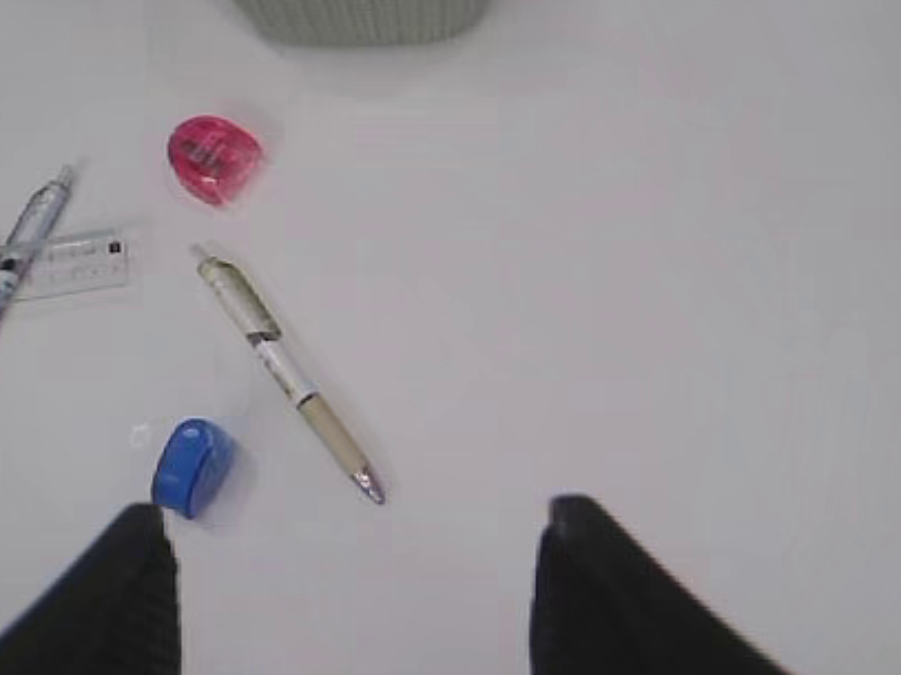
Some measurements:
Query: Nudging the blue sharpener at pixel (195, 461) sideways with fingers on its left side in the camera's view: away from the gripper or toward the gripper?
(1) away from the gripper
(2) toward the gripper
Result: (2)
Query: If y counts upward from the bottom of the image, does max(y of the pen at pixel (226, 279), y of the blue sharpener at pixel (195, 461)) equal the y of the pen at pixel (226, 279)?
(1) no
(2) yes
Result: (2)
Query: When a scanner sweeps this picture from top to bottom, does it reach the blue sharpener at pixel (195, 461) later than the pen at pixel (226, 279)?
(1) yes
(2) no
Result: (1)
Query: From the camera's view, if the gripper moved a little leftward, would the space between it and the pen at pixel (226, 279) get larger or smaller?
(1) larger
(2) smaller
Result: (2)
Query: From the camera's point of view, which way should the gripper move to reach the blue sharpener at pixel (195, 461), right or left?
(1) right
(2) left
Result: (2)
